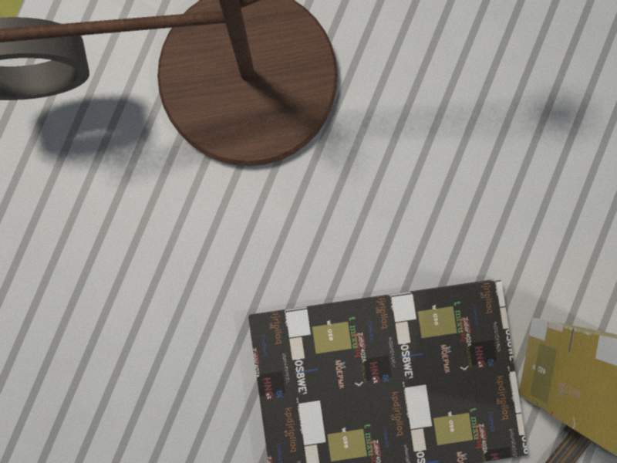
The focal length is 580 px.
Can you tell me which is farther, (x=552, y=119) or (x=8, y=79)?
(x=552, y=119)

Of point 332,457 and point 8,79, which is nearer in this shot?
point 8,79

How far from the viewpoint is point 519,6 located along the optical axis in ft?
1.710

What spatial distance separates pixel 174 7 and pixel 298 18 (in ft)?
0.363

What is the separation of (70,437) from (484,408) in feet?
1.159

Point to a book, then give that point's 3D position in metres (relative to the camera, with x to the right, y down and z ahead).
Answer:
(390, 379), at (0.069, 0.124, 0.487)

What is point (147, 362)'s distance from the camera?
501mm

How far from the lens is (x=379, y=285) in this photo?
20.02 inches

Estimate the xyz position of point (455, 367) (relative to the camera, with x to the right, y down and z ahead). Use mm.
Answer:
(124, 115, 489)

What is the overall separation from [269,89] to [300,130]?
0.045 metres

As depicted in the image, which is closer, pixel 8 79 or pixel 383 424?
pixel 8 79

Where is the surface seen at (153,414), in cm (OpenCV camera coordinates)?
(-13.3, 15.8, 49.9)

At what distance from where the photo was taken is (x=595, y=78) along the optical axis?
52.1cm

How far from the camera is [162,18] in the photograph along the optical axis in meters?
0.361

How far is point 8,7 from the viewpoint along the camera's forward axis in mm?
1283

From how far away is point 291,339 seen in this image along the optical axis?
0.486m

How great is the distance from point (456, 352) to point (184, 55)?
1.124ft

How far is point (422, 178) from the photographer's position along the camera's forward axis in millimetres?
513
